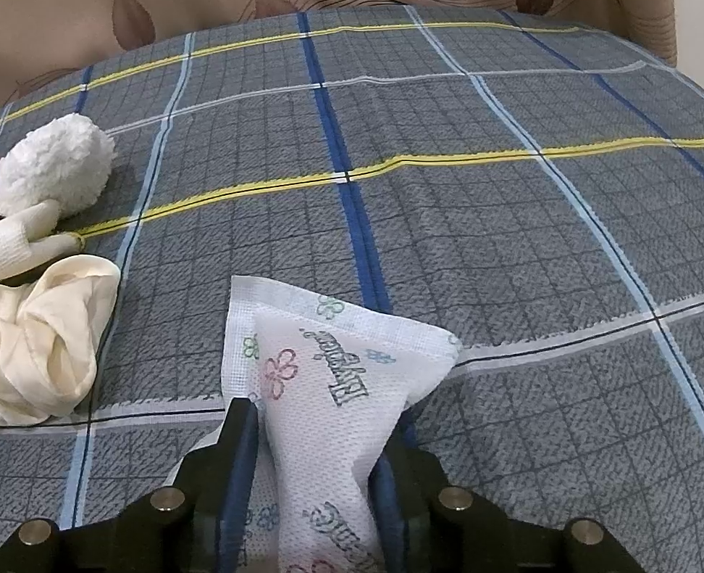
Question: Is the fluffy white toy at <56, 172> nearer to the point the photo was taken from than the cream cloth at <23, 350>?
Answer: no

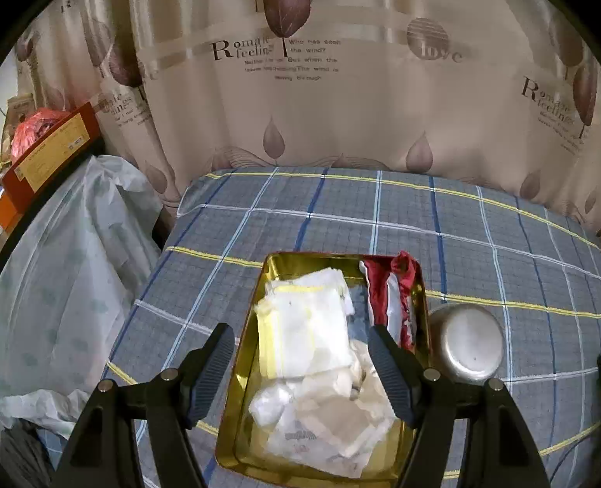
Question: Is the gold tin tray at <246, 382> nearer to the point the photo was taken from than the beige curtain at <343, 110>?
Answer: yes

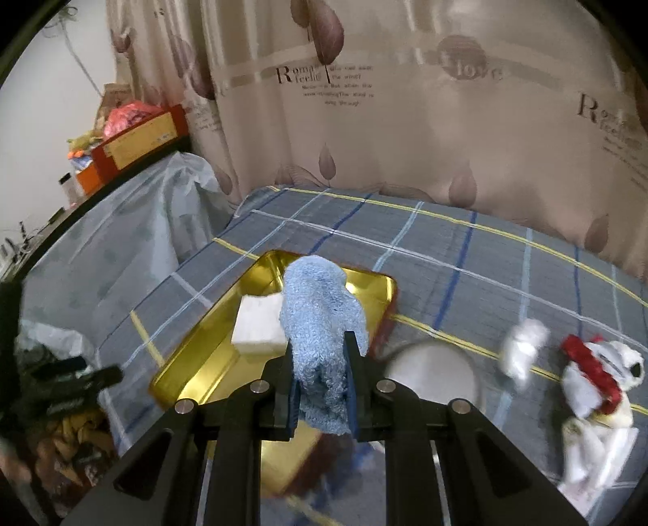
Question: Is the grey plaid sheet at <446, 251> nearer to the point the photo was taken from than the white folded cloth block at <259, 324>?
Answer: no

